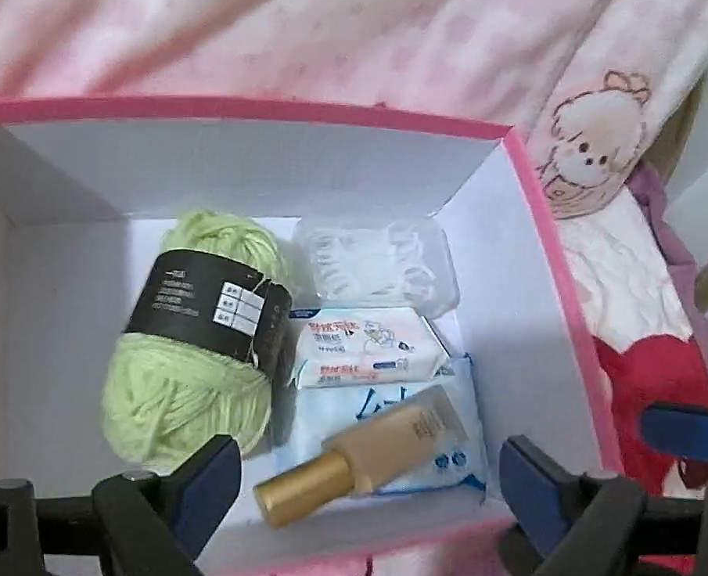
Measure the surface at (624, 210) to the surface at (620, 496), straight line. 445mm
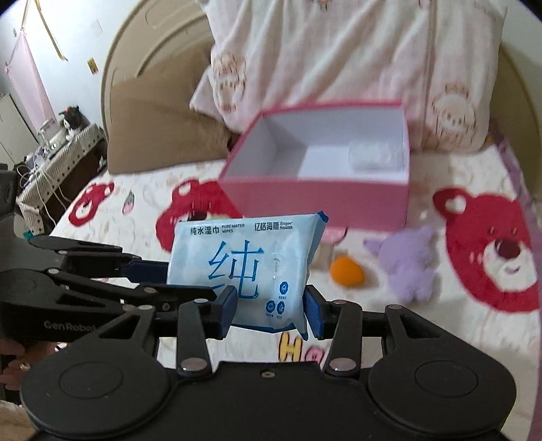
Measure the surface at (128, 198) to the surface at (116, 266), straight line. 596mm
